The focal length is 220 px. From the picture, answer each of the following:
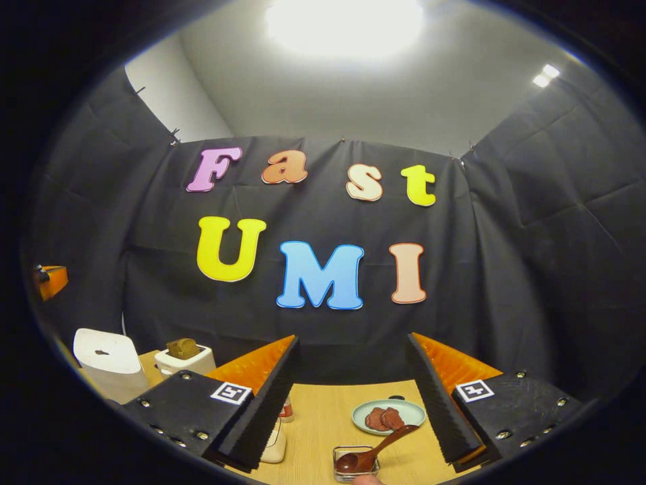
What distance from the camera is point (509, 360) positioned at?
0.484 meters

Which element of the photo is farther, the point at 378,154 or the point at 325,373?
the point at 378,154

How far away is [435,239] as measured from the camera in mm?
975

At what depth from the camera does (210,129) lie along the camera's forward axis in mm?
2706

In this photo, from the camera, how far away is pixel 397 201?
3.474 feet

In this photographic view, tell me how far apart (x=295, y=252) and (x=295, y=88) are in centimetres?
250.5

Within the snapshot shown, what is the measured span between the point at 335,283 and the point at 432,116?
95.40 inches

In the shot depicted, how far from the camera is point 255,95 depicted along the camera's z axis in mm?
2260

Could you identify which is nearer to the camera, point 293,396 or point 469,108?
point 293,396

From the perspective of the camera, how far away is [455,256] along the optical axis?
932 millimetres

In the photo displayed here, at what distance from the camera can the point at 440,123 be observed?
1938 mm

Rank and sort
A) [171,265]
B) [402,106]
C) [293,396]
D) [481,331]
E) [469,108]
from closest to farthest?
1. [293,396]
2. [481,331]
3. [171,265]
4. [469,108]
5. [402,106]

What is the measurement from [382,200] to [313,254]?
0.467 m

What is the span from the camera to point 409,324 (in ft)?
2.782

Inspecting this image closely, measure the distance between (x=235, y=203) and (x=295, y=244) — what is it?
40.4 cm

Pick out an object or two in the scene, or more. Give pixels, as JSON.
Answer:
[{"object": "white toaster", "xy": [184, 358]}, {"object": "small clear container", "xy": [340, 452]}, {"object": "rice cooker", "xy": [108, 363]}, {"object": "plate", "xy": [412, 417]}]

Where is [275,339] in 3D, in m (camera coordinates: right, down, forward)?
(-0.218, 0.469, 0.840)

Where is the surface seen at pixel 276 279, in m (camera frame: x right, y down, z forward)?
(-0.207, 0.179, 0.922)
